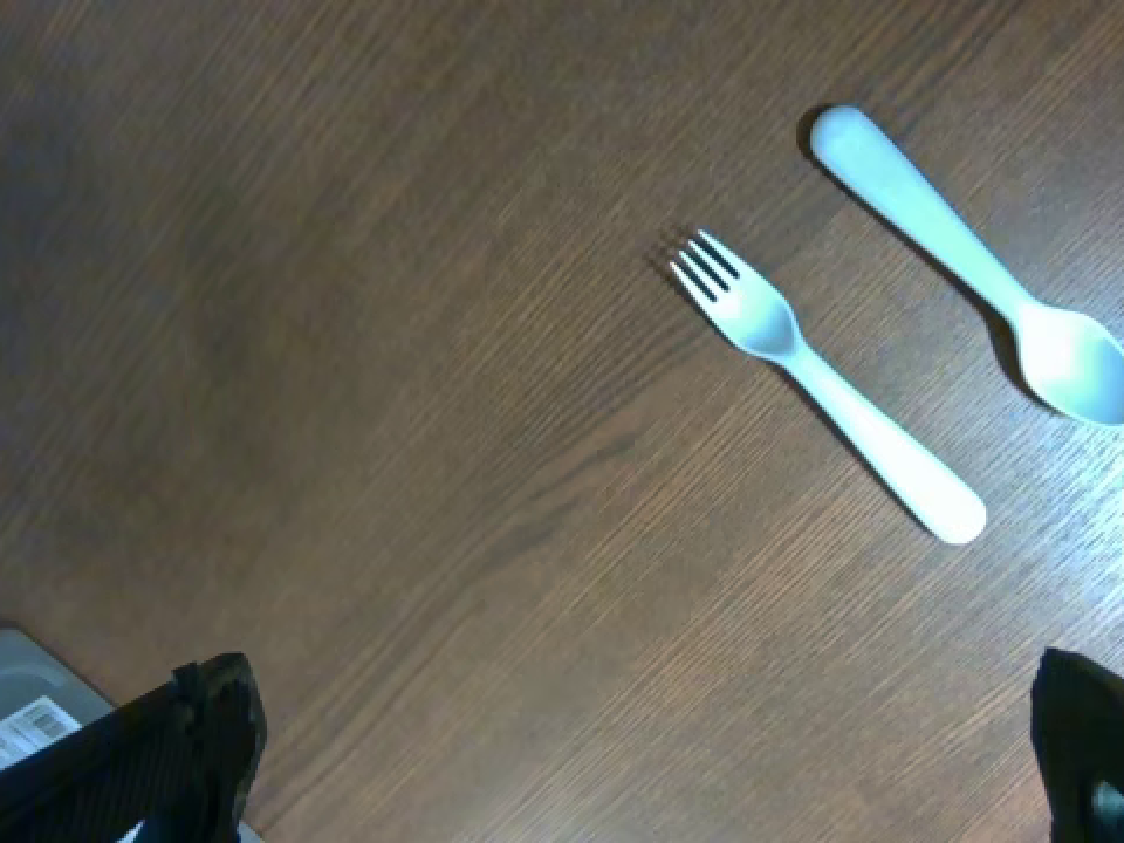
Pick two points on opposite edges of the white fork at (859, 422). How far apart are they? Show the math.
Actual span: about 16.0 cm
Edges: (684, 247), (974, 537)
Span in pixels = sqrt((974 - 684)^2 + (537 - 247)^2) = 410 px
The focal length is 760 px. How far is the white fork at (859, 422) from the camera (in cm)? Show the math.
Depth = focal length * actual span / span in pixels = 760 * 16.0 / 410 = 29.7 cm
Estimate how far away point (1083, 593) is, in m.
0.304
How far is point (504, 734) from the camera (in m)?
0.334
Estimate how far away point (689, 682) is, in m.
0.323
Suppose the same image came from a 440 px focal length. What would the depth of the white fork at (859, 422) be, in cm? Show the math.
Depth = focal length * actual span / span in pixels = 440 * 16.0 / 410 = 17.2 cm
